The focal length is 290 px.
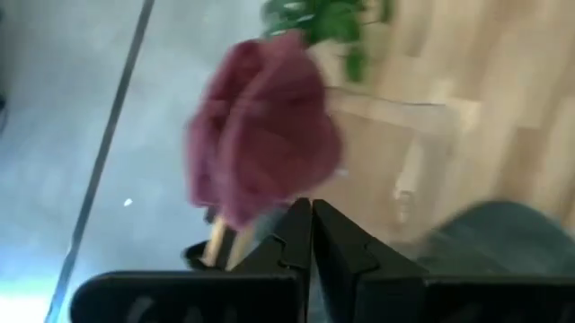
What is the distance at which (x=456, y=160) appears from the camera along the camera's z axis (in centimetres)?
39.6

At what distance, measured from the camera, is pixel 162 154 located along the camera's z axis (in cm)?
153.2

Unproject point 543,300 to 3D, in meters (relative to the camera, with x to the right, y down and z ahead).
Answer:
(0.032, 0.017, 0.036)

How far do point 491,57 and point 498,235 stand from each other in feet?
0.784

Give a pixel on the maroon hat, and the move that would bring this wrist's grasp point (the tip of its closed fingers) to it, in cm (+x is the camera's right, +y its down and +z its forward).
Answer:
[265,135], offset (-3.3, -4.6, 16.3)

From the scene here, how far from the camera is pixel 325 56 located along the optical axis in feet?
1.537

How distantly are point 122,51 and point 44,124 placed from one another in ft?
2.347

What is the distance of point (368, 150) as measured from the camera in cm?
43.3

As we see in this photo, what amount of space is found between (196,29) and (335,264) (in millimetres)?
1722

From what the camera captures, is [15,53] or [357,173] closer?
[357,173]

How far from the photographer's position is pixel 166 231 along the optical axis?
148.6 cm

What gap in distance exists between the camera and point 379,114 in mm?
433

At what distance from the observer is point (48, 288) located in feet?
5.480

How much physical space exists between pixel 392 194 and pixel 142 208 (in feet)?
4.819

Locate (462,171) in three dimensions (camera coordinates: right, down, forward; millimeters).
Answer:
(234, 10, 392)

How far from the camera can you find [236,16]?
146.8 centimetres

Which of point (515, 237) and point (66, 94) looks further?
point (66, 94)

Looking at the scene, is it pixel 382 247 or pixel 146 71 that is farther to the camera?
pixel 146 71
